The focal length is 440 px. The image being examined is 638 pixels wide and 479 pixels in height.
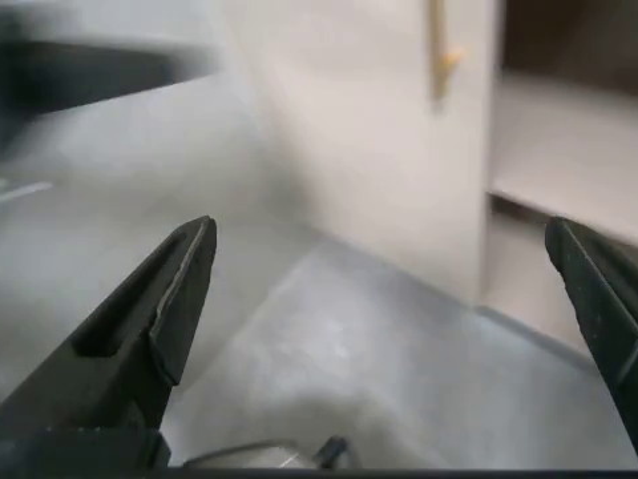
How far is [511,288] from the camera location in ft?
2.34

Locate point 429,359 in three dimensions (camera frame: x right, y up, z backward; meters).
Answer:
(0.216, -0.232, -0.831)

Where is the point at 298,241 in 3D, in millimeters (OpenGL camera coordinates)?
(-44, -5, -998)

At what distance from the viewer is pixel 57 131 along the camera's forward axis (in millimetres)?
567

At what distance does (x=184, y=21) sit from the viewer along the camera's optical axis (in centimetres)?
62.0

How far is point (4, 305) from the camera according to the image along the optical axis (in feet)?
2.03

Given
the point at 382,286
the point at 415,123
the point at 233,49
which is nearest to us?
the point at 415,123

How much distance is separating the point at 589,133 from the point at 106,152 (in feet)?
2.09

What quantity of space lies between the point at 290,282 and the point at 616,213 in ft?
2.31

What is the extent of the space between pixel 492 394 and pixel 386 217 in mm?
374

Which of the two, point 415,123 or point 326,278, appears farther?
point 326,278

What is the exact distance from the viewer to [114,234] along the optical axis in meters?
0.68

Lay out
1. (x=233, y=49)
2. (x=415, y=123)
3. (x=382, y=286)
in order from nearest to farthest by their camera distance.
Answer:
(x=415, y=123) < (x=233, y=49) < (x=382, y=286)

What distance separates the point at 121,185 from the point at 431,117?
1.473 ft

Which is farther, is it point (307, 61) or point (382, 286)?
point (382, 286)

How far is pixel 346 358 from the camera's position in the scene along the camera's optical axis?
88.2 centimetres

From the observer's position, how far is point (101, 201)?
644 millimetres

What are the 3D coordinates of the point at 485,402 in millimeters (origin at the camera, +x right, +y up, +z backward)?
(298, -290, -757)

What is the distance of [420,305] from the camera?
0.90m

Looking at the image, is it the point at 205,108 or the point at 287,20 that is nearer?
the point at 287,20

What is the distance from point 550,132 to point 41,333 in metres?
0.77

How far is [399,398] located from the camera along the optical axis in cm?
80.6

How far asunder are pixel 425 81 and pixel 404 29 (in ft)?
0.19
